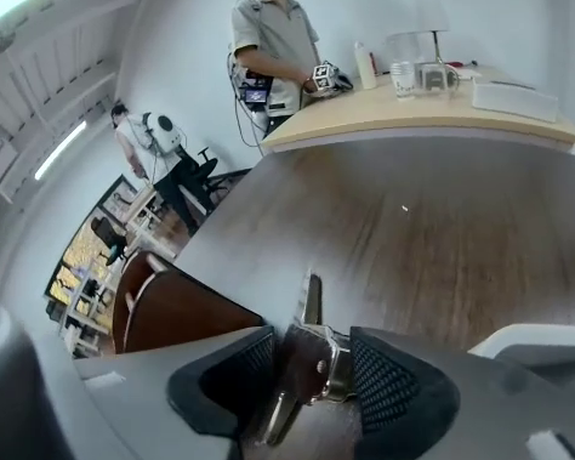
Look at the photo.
Depth to pixel (294, 69), please. 68.6 cm
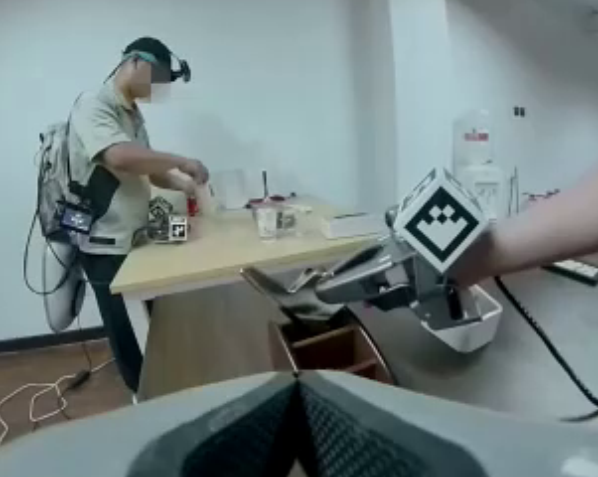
Depth to pixel (485, 346), please. 43.1 cm
